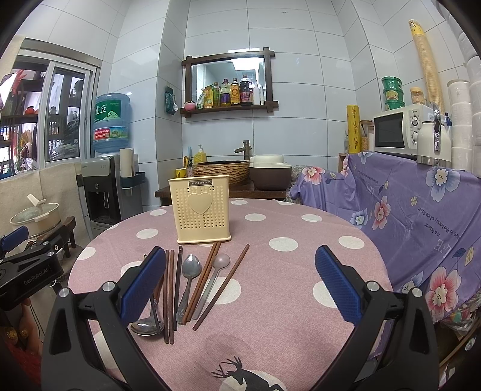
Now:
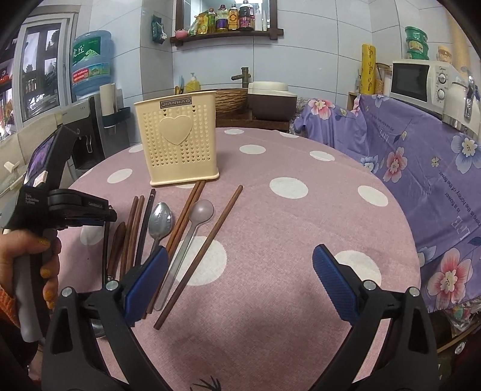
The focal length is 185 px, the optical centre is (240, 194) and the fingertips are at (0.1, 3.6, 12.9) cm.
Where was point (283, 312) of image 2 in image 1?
[281, 317]
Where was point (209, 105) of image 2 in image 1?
[225, 186]
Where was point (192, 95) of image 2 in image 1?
[212, 178]
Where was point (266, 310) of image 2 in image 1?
[269, 316]
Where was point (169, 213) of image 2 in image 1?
[198, 261]
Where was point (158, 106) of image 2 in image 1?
[187, 184]
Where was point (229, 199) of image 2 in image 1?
[240, 254]
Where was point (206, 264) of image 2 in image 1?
[227, 292]
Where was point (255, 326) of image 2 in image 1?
[262, 325]
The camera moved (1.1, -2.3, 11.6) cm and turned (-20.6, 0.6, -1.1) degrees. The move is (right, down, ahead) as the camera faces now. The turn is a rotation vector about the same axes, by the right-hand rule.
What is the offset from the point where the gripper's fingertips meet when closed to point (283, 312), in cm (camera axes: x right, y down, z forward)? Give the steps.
Same point in image 1: (281, 317)
Lens distortion: too large to triangulate
Depth by eye ≈ 14.0 cm
Right of the camera ≈ 4.0 cm
Down from the camera ≈ 10.7 cm
Offset = (right, down, depth) − fingertips = (4.0, 10.7, 14.0) − (0.1, 3.6, 12.9) = (3.9, 7.1, 1.1) cm
Would the fingertips close on that exact spot? no
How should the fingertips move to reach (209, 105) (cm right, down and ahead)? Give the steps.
Same point in image 1: (225, 186)
Lens distortion: too large to triangulate
Depth by eye ≈ 26.7 cm
Right of the camera ≈ -4.8 cm
Down from the camera ≈ -14.1 cm
Offset = (right, down, depth) − fingertips = (-4.8, -14.1, 26.7) − (0.1, 3.6, 12.9) = (-4.9, -17.7, 13.8) cm
Would the fingertips close on that exact spot? no
